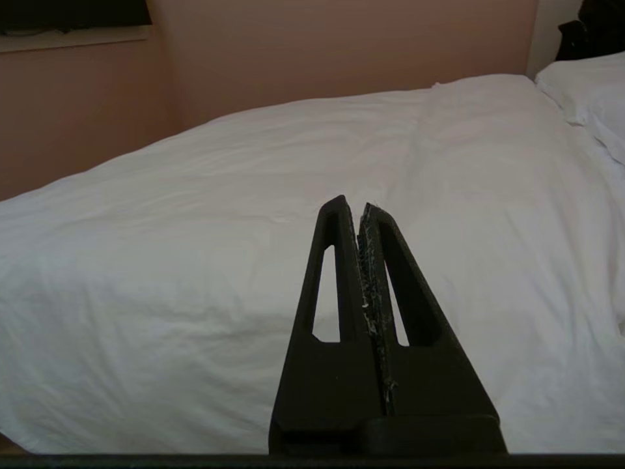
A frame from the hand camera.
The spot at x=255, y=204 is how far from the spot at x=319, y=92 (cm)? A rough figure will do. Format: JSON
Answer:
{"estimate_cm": 214}
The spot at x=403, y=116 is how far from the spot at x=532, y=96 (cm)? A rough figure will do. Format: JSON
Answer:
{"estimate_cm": 42}
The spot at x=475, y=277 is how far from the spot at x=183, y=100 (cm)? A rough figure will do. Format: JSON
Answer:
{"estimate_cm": 306}
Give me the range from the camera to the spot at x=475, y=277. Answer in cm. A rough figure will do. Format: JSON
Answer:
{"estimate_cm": 51}
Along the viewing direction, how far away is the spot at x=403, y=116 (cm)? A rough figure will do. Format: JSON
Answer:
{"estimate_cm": 149}
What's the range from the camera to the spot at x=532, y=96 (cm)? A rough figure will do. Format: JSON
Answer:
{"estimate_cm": 129}
